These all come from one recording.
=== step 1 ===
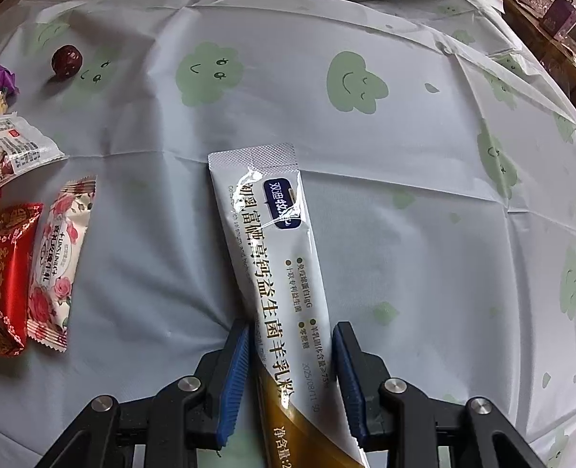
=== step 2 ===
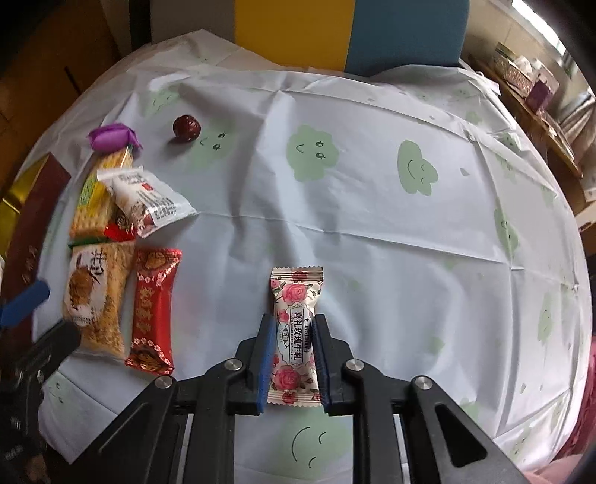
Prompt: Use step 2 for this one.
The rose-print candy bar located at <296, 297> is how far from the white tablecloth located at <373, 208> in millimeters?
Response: About 90 mm apart.

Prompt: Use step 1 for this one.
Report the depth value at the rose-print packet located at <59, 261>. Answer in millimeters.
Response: About 103 mm from the camera.

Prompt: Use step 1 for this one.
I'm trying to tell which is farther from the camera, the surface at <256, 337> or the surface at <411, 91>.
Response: The surface at <411, 91> lies farther out.

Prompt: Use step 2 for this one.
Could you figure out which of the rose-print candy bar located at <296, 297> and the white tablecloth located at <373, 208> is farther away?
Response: The white tablecloth is further.

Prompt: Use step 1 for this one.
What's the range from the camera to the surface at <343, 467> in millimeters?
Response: Depth: 84 mm.

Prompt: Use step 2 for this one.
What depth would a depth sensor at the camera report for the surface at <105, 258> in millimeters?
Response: 118 mm, roughly.

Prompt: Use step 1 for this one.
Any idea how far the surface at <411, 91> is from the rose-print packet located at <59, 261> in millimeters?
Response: Estimated: 243 mm.

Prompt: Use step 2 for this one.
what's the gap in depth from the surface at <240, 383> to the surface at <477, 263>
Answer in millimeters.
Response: Close to 74 mm.

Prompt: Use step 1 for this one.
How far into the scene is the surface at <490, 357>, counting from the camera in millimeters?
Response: It's 125 mm away.

